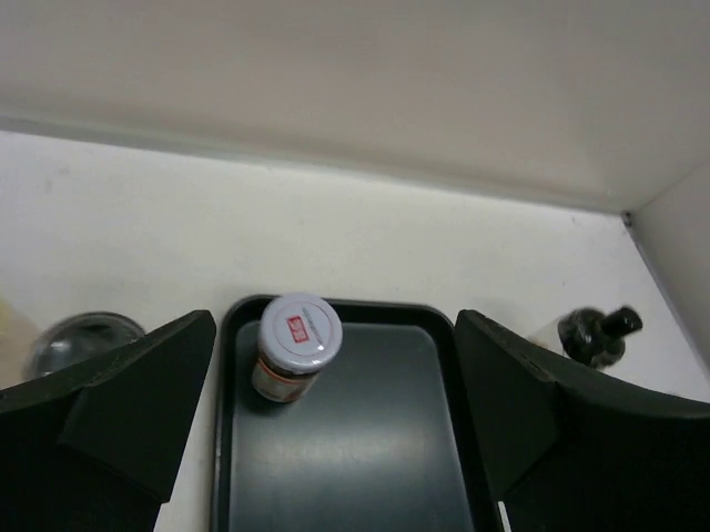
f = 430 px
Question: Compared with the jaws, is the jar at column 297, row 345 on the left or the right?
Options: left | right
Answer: left

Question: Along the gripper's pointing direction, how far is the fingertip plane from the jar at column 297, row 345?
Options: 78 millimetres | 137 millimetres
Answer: 78 millimetres

